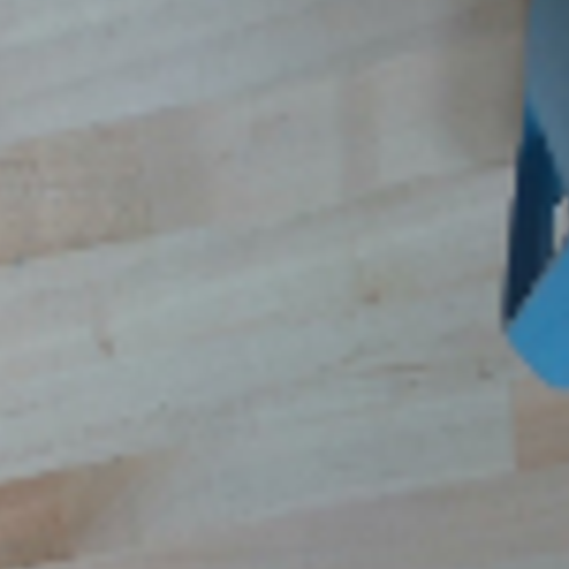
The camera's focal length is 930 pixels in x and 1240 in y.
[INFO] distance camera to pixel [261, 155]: 34 cm
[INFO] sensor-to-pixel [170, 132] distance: 33 cm
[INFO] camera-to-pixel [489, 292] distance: 35 cm
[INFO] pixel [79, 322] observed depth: 36 cm
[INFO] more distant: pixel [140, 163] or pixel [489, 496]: pixel [489, 496]
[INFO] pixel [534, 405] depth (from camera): 37 cm
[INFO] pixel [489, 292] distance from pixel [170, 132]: 13 cm
